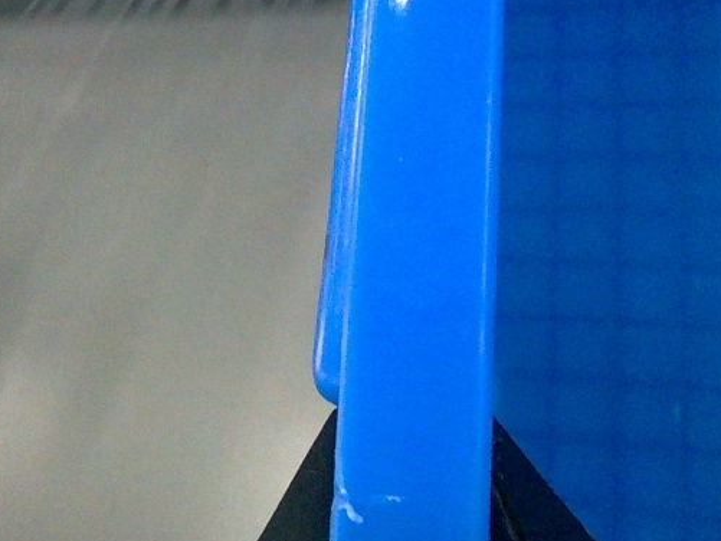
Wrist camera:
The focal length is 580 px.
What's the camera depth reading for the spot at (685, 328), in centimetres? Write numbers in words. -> Twenty centimetres
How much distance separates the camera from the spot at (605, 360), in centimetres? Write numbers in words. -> Twenty-one centimetres
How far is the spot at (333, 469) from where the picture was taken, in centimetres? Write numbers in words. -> Seven centimetres
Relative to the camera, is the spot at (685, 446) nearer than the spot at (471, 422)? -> No
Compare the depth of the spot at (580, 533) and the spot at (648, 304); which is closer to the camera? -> The spot at (580, 533)
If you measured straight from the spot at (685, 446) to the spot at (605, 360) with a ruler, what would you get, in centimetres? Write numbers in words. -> Four centimetres
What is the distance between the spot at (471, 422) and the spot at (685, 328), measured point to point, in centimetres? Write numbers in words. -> Seventeen centimetres
